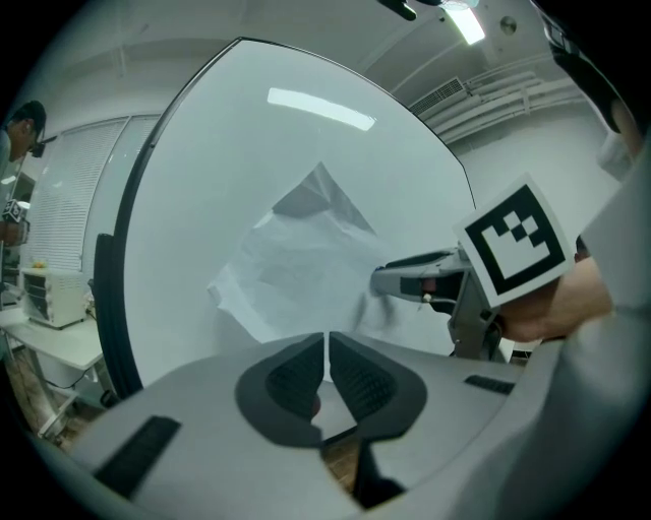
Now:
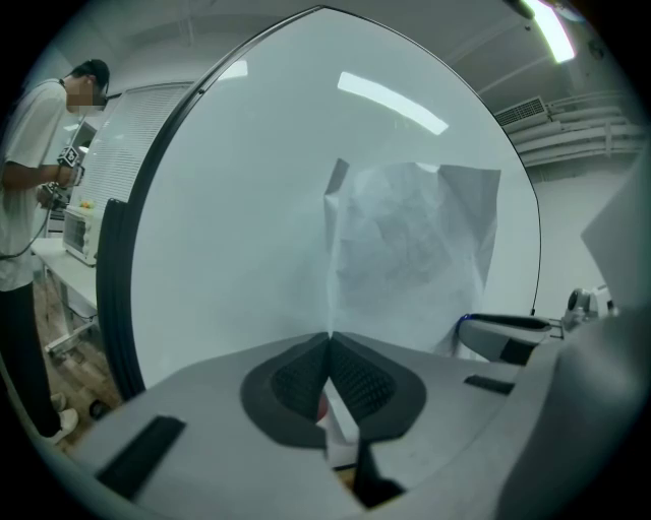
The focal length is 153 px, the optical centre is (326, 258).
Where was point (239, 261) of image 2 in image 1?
[197, 254]
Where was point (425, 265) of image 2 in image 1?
[324, 234]
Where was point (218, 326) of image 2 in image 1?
[190, 301]
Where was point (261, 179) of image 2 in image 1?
[202, 203]
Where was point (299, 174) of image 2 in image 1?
[224, 196]
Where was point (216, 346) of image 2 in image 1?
[191, 318]
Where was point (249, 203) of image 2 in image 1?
[198, 219]
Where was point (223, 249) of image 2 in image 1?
[186, 249]
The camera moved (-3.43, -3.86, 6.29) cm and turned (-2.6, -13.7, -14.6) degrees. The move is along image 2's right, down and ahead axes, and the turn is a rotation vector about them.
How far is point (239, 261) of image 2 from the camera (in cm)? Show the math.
In image 1: (197, 254)
Lens distortion: too large to triangulate
Depth by eye ~ 8.5 cm
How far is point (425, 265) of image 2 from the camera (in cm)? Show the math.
In image 1: (324, 234)
Lens distortion: too large to triangulate
Depth by eye ~ 12.9 cm
